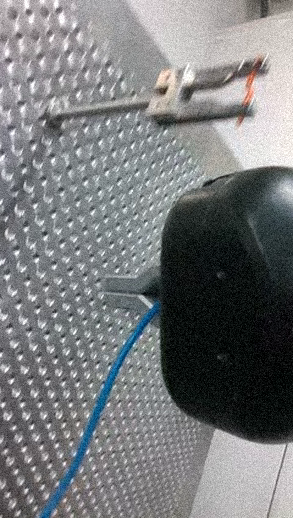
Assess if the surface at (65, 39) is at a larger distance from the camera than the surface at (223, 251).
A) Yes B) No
A)
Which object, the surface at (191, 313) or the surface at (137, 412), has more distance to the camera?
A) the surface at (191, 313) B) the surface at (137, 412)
B)
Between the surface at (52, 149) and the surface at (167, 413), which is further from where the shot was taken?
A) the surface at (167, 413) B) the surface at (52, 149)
A)
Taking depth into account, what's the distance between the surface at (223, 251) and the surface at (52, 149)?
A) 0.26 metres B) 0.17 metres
A)
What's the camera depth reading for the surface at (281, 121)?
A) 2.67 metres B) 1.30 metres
B)
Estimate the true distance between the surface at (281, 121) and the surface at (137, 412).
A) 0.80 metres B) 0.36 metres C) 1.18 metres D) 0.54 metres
C)
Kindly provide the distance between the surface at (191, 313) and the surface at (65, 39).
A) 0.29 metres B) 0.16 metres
A)
